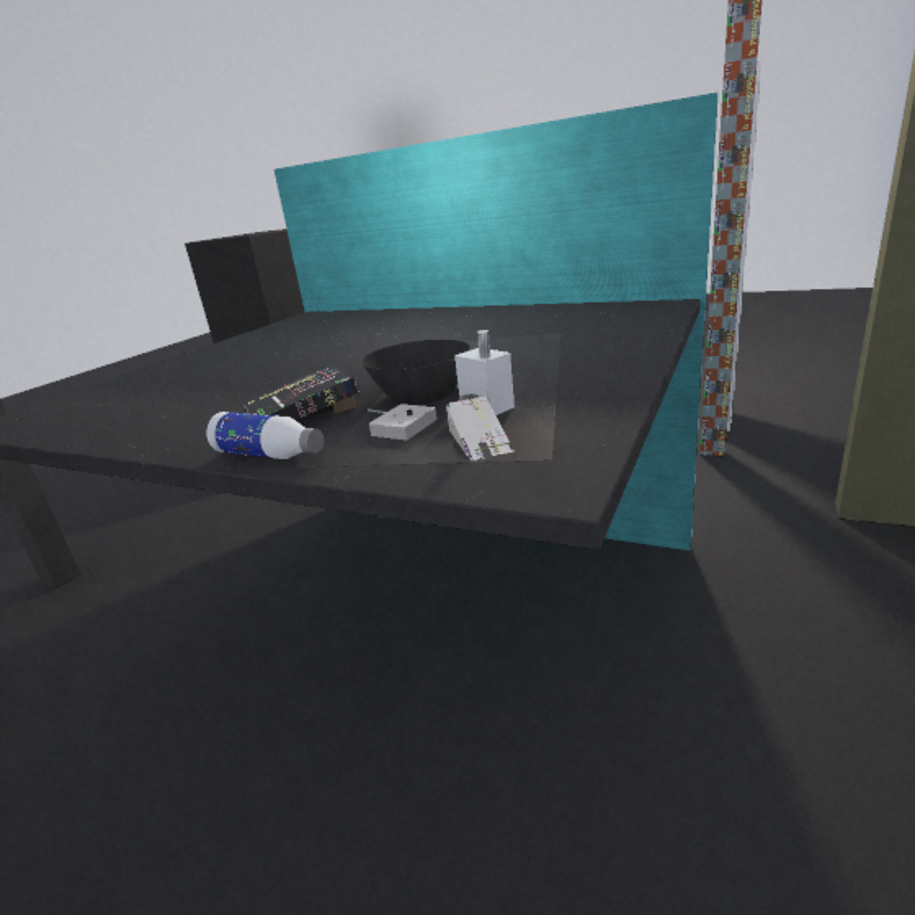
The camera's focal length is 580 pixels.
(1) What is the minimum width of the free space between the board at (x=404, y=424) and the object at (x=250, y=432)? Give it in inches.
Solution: 3 in.
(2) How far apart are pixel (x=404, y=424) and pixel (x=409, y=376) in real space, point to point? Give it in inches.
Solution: 4 in.
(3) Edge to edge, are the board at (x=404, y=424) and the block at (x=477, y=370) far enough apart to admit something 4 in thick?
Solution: No.
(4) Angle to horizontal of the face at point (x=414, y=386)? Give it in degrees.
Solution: 62°.
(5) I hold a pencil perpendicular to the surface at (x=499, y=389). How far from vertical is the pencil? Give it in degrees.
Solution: 90°.
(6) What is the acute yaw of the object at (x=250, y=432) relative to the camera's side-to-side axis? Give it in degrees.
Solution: 26°.
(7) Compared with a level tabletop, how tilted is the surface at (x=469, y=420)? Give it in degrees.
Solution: 20°.
